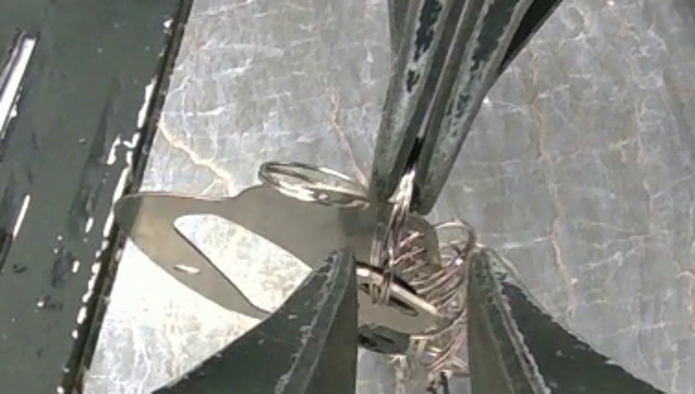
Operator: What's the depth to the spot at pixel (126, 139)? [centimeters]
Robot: Close to 38.8 cm.
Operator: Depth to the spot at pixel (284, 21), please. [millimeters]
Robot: Estimated at 423 mm.
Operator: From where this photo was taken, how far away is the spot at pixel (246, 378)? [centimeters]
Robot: 8.8 cm from the camera.
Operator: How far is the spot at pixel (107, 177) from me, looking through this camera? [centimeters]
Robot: Roughly 38.0 cm.
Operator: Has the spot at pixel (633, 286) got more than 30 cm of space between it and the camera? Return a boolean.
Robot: True
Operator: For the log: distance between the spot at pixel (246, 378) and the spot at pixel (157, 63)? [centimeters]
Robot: The distance is about 33.9 cm.
